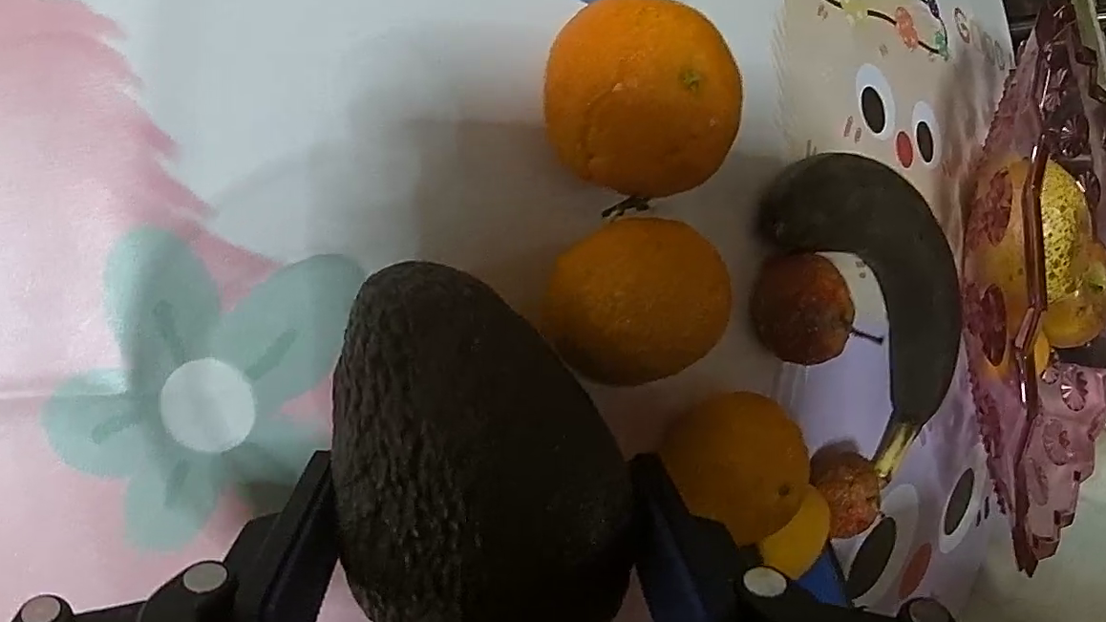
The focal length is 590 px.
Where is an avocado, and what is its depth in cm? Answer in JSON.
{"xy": [478, 470], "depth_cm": 8.0}
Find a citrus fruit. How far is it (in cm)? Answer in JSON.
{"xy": [737, 461], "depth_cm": 12.8}
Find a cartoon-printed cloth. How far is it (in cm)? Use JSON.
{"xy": [133, 12], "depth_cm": 9.8}
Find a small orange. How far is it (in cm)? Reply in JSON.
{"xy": [642, 82], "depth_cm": 10.4}
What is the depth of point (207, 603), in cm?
6.8
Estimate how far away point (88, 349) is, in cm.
10.4
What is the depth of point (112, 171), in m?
0.102
